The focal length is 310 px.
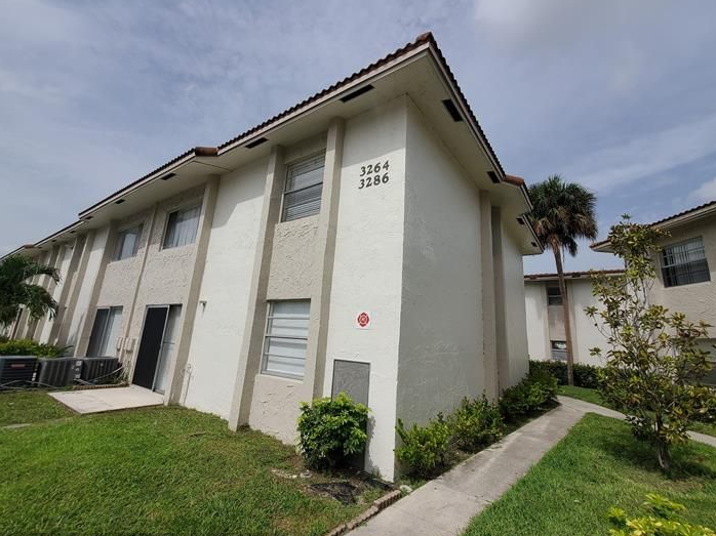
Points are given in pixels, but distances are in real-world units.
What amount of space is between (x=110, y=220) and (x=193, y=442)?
43.4ft

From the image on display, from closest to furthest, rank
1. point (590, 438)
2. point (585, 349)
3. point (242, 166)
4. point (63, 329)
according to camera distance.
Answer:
point (590, 438), point (242, 166), point (63, 329), point (585, 349)

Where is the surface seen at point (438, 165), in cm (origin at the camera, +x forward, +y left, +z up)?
(724, -186, 238)

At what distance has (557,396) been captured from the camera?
46.1 feet

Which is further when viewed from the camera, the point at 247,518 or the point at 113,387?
the point at 113,387

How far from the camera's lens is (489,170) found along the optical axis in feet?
28.5

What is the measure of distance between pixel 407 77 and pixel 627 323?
6.26m

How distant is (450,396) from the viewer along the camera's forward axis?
6.84 meters

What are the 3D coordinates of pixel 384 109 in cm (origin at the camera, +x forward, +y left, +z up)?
(642, -53, 327)

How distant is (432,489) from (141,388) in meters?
9.65

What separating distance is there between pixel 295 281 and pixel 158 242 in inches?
302

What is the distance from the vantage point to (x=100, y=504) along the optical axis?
3.77 m

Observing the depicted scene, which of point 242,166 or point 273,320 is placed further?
point 242,166

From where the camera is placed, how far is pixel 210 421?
7.25 meters

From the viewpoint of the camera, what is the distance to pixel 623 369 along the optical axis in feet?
19.9

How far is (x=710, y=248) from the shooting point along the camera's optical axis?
1055cm

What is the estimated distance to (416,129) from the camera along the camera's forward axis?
6399 millimetres

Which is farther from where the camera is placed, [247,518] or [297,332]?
[297,332]

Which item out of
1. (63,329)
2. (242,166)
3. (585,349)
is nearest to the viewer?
(242,166)

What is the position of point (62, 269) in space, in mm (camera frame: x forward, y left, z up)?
(18690, 17465, -21)

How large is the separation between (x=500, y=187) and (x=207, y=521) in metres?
10.1

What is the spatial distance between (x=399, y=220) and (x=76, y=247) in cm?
1981

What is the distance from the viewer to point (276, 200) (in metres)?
7.76
